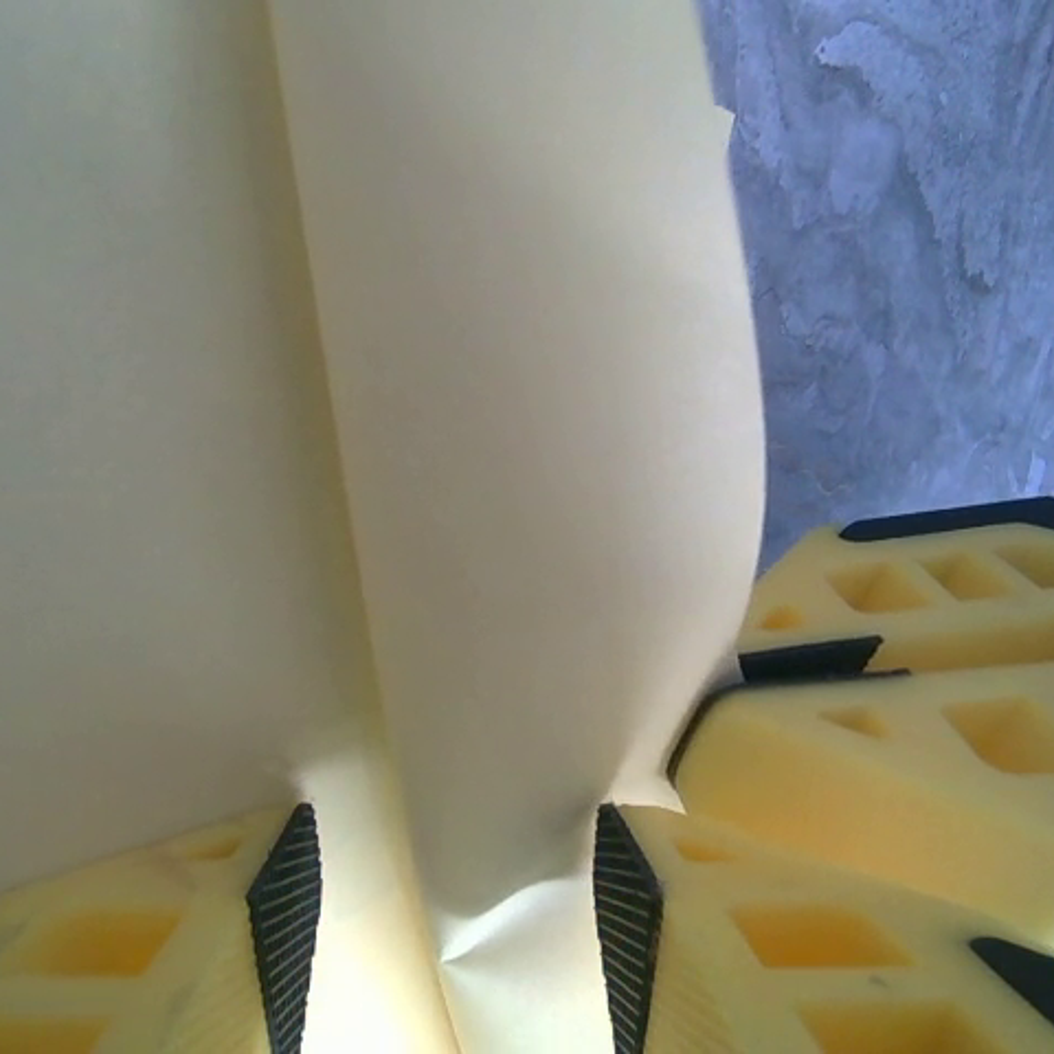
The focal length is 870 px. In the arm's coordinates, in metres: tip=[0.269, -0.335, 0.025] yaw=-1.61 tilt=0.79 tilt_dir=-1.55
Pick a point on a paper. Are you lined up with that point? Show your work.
Paper: at (517, 214)
Going straight down, the gripper lands at: (423, 829)
Gap right in the picture: about 0.017 m
Gap up in the picture: about 0.064 m
Picture right, in the arm's axes = (cos(yaw), sin(yaw)) = (cos(-1.61), sin(-1.61)) = (-0.039, -0.999)
Picture up, in the arm's axes = (-sin(yaw), cos(yaw)) = (0.999, -0.039)
Move = gap right * picture right + gap up * picture up = 0.017 * (-0.039, -0.999) + 0.064 * (0.999, -0.039) = (0.063, -0.019) m
New position = tip + move = (0.269, -0.335) + (0.063, -0.019) = (0.332, -0.354) m
Length of the move = sqrt(0.063^2 + (-0.019)^2) = 0.066 m
Lined up (within 0.02 m)? 0.066 >= 0.02, so no
